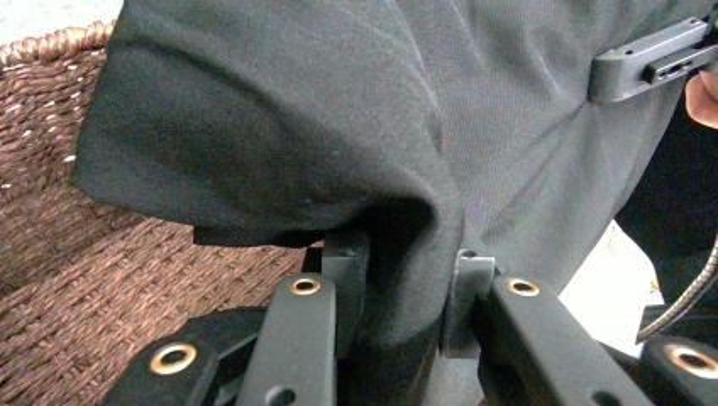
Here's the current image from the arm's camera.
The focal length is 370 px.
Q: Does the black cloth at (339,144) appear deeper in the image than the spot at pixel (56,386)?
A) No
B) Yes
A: A) No
